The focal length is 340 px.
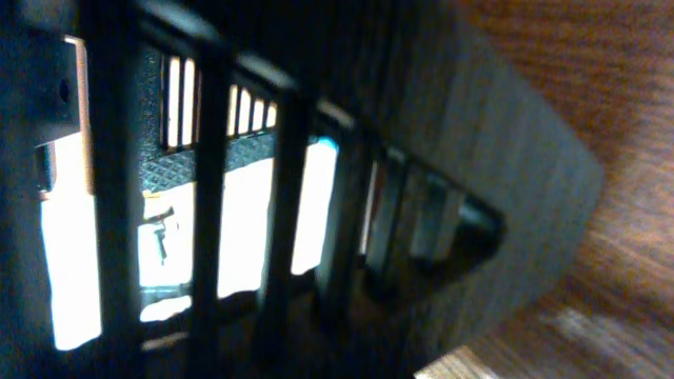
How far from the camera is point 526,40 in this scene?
66mm

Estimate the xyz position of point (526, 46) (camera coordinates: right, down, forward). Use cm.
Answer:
(3.7, -2.8, 6.6)

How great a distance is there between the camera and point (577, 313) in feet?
0.21

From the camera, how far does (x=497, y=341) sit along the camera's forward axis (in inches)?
3.18

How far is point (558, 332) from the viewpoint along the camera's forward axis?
0.07 m

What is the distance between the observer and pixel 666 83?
5.0 centimetres

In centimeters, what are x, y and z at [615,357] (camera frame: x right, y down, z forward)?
(5.0, 3.0, 6.0)

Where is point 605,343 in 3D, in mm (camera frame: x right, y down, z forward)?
(49, 28, 61)

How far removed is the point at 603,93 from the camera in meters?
0.06

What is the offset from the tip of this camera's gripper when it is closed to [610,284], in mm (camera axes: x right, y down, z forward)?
(49, -18, -35)

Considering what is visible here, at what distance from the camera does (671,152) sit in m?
0.05

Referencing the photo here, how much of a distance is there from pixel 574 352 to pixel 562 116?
0.05m

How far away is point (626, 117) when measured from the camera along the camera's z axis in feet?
0.18

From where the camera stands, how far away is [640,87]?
0.172 feet

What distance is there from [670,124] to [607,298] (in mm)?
31

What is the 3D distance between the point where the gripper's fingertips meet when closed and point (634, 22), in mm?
87

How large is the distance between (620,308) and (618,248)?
0.01 metres

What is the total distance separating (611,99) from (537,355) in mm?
53
